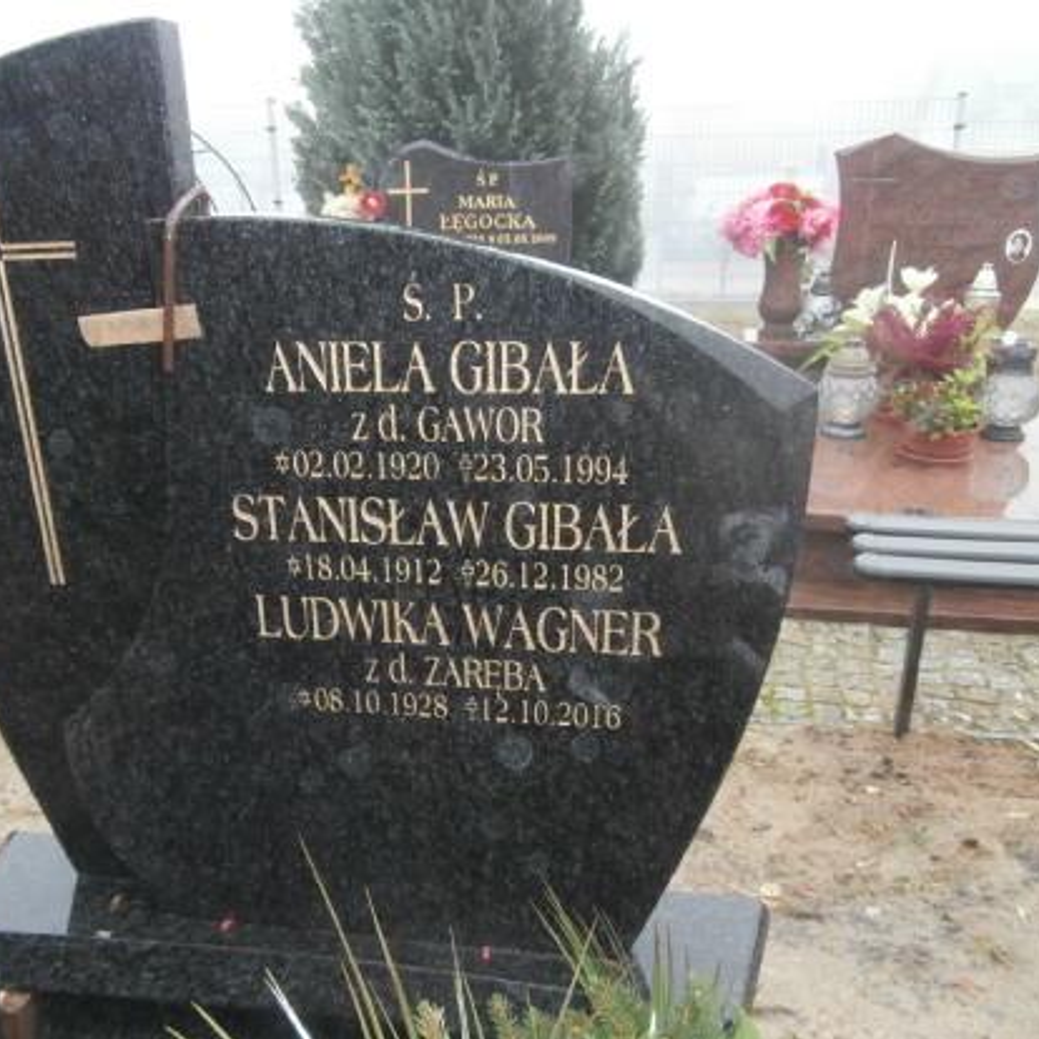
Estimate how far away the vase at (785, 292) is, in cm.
422.0
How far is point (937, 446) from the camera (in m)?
3.325
